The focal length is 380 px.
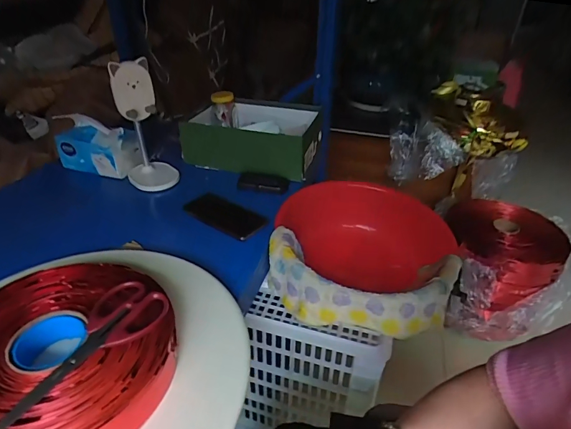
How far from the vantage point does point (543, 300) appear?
44.16 inches

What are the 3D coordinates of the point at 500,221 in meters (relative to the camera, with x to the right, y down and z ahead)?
(0.708, 0.021, 1.239)

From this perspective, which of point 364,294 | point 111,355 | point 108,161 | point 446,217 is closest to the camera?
point 111,355

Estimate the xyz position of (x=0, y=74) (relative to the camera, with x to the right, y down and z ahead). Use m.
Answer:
(-0.958, -0.471, 1.267)

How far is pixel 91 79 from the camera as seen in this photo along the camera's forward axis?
3.950ft

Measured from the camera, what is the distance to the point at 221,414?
0.388m

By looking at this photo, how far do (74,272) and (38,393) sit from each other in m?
0.176

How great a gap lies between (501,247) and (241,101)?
0.877 m

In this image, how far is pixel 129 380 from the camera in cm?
37.8

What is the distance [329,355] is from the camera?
666mm

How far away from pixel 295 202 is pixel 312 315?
259 millimetres

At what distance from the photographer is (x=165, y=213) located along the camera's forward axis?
2.788 feet

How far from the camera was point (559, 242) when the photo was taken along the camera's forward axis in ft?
3.724

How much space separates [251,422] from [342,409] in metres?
0.253

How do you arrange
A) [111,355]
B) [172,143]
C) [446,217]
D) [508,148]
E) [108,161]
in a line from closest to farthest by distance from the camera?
[111,355], [108,161], [172,143], [446,217], [508,148]

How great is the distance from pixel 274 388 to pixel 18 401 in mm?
499

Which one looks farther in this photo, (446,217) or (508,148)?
(508,148)

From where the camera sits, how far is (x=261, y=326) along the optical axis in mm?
665

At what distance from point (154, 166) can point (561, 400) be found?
83.5cm

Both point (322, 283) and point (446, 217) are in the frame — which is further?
point (446, 217)

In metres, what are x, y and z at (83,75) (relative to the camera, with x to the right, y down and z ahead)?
(-0.645, -0.445, 1.202)

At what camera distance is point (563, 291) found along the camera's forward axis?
114.2 centimetres

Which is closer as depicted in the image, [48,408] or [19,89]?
[48,408]
